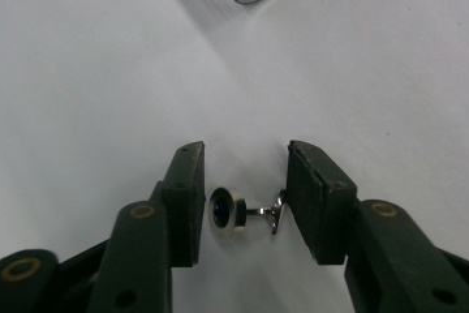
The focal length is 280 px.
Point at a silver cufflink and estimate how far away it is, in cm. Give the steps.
Pixel: (229, 211)
Edges: (209, 212), (282, 212)
Size in the image = 282 − 209 = 73 px
Physical size ≈ 2.8 cm
Depth = focal length × physical size / size in the image = 280 × 2.8 / 73 = 10.7 cm
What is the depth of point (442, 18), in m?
0.116
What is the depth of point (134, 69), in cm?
11.9
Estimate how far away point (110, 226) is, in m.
0.112
